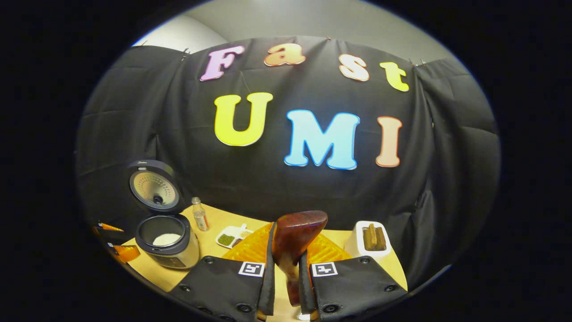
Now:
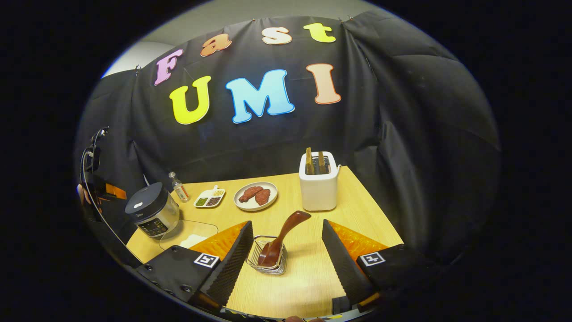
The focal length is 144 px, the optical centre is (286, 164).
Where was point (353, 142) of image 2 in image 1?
[393, 206]
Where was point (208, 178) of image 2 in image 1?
[232, 208]
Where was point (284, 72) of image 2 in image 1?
[357, 120]
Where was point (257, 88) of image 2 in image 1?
[323, 131]
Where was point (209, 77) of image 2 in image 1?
[270, 95]
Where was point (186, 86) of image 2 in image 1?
[238, 97]
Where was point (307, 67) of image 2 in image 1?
[378, 118]
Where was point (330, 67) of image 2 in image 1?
[399, 124]
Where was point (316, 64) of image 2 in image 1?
[387, 117]
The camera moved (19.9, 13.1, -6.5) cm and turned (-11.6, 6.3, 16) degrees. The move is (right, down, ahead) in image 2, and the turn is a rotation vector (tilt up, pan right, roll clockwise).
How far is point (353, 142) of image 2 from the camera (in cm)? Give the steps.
Same point in image 1: (393, 206)
Lens distortion: too large to triangulate
Estimated depth ≈ 85.6 cm
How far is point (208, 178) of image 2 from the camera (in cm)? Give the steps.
Same point in image 1: (232, 208)
Lens distortion: too large to triangulate
Estimated depth ≈ 89.2 cm
